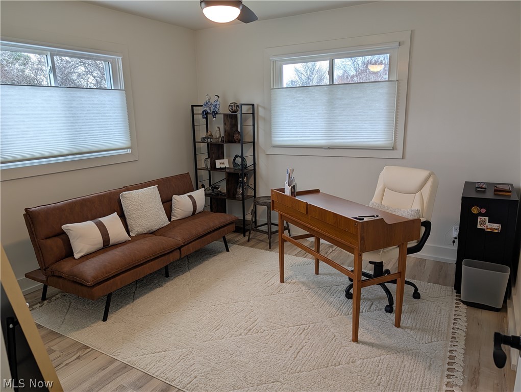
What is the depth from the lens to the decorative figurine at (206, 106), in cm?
420.9
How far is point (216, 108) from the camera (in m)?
4.101
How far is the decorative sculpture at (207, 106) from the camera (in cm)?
420.9
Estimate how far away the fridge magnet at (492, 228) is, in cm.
272.0
